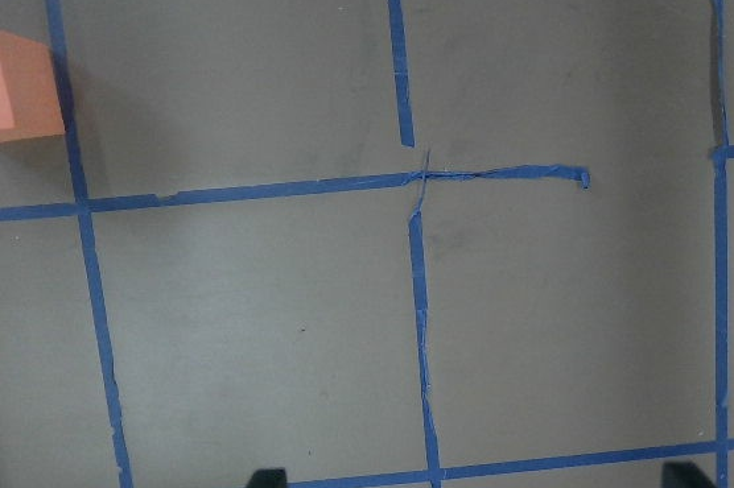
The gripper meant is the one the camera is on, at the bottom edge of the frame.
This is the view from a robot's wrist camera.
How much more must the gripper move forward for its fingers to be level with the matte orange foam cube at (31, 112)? Around 25.5cm forward.
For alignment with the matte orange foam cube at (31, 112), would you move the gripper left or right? left
